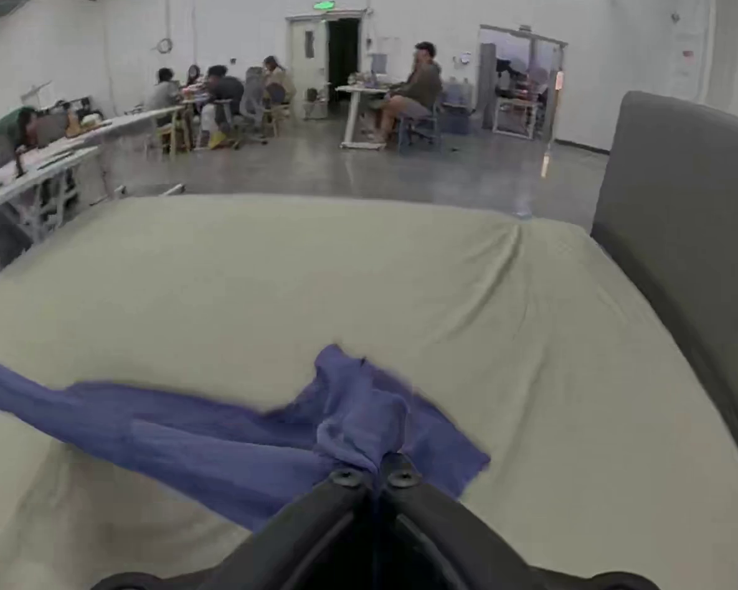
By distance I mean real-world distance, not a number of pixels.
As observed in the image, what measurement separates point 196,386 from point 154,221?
80.7 centimetres

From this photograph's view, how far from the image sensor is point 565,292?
0.742 metres

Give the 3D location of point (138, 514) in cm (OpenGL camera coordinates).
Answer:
(-28.4, -26.7, -31.8)

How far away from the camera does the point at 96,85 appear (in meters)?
5.705

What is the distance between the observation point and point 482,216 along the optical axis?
1100mm

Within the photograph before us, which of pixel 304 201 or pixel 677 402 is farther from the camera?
pixel 304 201

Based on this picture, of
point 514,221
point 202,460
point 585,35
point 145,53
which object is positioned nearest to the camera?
point 202,460

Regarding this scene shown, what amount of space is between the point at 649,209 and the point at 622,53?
734.1 cm

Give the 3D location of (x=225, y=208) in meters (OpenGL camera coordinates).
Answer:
(-0.485, 0.293, -1.112)

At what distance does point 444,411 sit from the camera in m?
0.478

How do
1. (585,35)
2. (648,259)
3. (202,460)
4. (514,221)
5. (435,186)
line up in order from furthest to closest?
1. (585,35)
2. (435,186)
3. (514,221)
4. (648,259)
5. (202,460)

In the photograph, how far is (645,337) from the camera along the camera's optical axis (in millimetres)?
610

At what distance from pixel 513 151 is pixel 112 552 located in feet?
18.845

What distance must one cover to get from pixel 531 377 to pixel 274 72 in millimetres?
5572

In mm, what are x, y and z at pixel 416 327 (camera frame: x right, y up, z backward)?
(86, -59, -632)

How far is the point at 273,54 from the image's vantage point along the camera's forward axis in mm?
5557

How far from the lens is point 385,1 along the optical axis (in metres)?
4.895

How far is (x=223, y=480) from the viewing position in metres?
0.345

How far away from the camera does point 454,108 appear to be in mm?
5133

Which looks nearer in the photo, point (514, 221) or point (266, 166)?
point (514, 221)

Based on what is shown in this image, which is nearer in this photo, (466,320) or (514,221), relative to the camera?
(466,320)

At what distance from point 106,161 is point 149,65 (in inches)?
247.05

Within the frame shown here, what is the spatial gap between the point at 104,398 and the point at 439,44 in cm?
694.3
